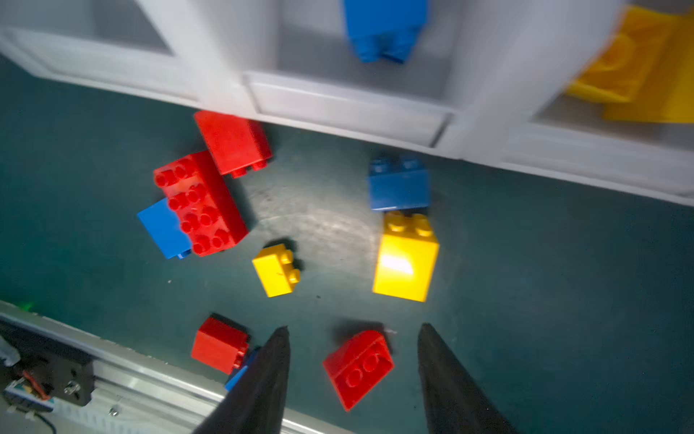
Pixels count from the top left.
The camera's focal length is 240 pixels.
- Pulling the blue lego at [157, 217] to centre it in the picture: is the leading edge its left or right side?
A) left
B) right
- B
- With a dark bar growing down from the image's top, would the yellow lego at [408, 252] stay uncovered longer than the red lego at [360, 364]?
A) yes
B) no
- B
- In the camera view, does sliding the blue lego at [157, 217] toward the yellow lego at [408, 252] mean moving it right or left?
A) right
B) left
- A
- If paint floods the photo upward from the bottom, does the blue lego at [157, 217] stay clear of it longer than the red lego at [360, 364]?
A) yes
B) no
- A
